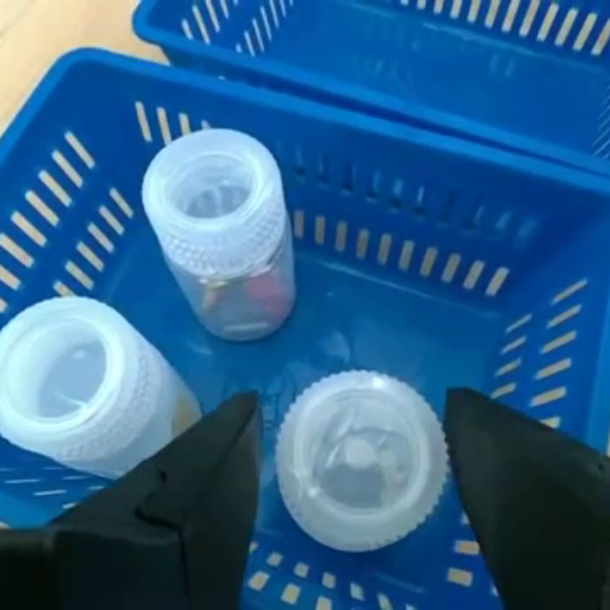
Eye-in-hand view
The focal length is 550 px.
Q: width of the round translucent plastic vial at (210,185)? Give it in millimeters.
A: Approximately 29 millimeters.
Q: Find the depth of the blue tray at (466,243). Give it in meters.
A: Depth: 0.156 meters.
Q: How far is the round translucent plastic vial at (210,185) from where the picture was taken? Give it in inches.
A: I'd say 5.0 inches.
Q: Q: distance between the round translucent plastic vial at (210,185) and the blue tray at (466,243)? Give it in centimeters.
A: approx 7.5 centimeters
